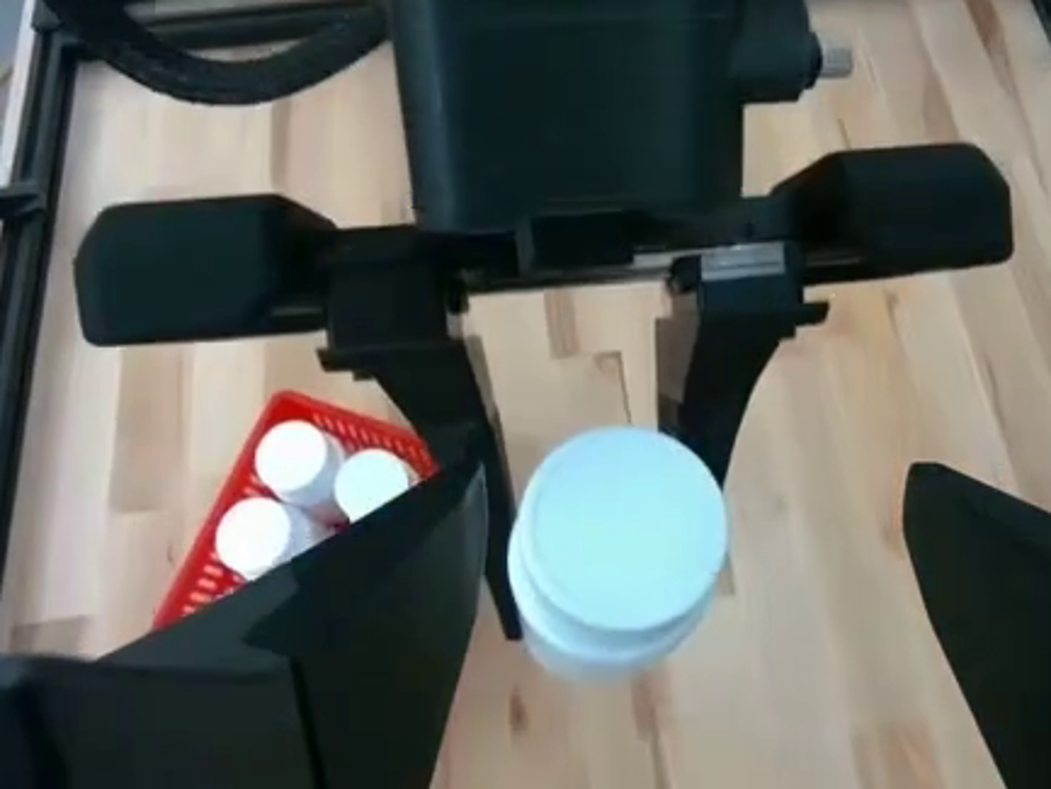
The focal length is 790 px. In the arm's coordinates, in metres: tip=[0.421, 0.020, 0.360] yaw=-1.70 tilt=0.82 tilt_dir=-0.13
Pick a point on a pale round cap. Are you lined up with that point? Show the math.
Pale round cap: at (625, 498)
Where the gripper would land if it went straight down: (690, 541)
Error right in the image ≈ -0.011 m
Error up in the image ≈ 0.007 m
Image right, in the arm's axes = (cos(yaw), sin(yaw)) = (cos(-1.70), sin(-1.70)) = (-0.129, -0.992)
Image up, in the arm's axes = (-sin(yaw), cos(yaw)) = (0.992, -0.129)
Move = error right * image right + error up * image up = -0.011 * (-0.129, -0.992) + 0.007 * (0.992, -0.129) = (0.008, 0.010) m
Target = tip + move = (0.421, 0.020) + (0.008, 0.010) = (0.429, 0.030) m
Distance to move = sqrt(0.008^2 + 0.010^2) = 0.013 m
Lined up (within 0.02 m)? 0.013 < 0.02, so yes
